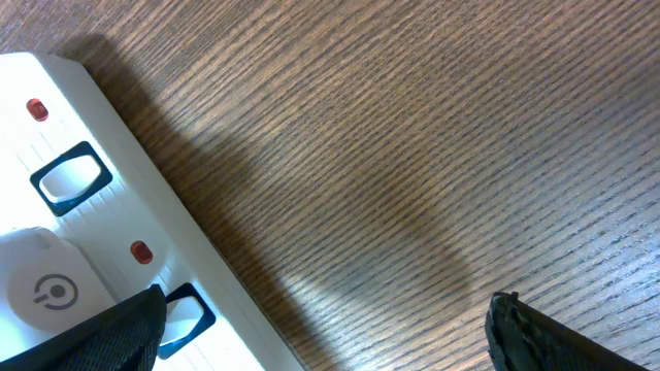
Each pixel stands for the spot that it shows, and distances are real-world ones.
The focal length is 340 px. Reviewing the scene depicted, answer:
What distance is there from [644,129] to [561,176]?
0.02m

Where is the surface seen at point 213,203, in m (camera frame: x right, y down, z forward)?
(-0.041, 0.007, 0.120)

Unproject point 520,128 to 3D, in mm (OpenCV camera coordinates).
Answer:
(57, -17, 98)

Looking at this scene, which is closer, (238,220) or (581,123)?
(581,123)

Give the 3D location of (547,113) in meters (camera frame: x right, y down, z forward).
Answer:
(0.064, -0.020, 0.096)

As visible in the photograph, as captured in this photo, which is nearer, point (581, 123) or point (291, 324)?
point (581, 123)

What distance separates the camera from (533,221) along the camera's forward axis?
10.0cm

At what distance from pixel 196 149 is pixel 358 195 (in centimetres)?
6.0

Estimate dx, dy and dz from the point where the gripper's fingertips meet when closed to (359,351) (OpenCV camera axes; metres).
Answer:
(0.012, 0.024, 0.023)

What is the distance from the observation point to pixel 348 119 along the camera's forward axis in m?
0.11

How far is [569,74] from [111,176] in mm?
138

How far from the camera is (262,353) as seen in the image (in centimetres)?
10.8

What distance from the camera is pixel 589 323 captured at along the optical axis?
0.10 meters

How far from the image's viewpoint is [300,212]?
0.377 ft

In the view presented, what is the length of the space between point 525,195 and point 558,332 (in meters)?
0.04

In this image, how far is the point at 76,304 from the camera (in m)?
0.08

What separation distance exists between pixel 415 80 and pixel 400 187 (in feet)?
0.11

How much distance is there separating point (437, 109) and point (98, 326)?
0.335 feet

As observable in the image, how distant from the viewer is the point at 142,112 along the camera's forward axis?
0.12 metres

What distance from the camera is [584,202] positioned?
9.7 centimetres

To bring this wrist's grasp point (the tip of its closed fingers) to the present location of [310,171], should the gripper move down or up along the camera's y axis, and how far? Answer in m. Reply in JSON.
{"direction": "up", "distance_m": 0.039}

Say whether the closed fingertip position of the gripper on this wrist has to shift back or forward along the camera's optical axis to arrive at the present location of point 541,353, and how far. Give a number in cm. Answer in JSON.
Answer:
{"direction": "back", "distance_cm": 2.3}

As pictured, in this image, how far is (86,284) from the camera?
87 millimetres

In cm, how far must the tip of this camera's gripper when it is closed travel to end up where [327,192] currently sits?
3.7

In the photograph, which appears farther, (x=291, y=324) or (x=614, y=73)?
(x=291, y=324)
